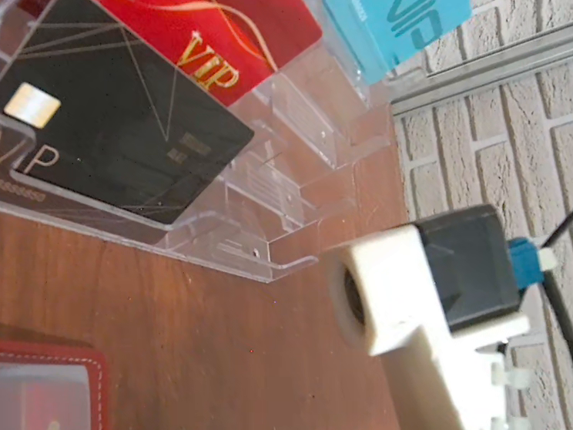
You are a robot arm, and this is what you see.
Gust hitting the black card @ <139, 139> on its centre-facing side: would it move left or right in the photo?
Left
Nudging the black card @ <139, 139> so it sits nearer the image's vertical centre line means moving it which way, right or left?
Right
